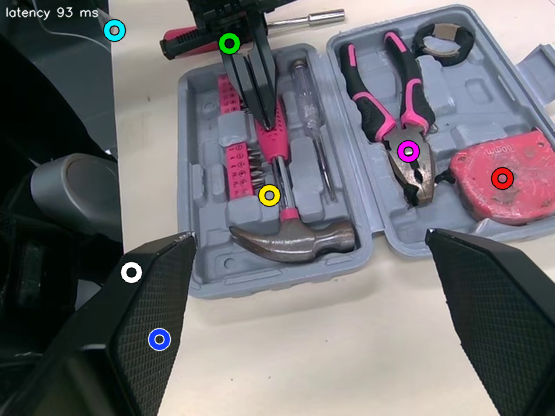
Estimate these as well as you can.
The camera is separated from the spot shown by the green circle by 241 mm.
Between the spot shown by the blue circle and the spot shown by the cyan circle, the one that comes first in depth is the spot shown by the blue circle.
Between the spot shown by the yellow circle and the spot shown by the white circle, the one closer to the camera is the spot shown by the white circle.
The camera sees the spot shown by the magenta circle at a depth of 224 mm.
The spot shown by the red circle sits 210 mm from the camera.
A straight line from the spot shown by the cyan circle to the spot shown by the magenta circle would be 360 mm long.
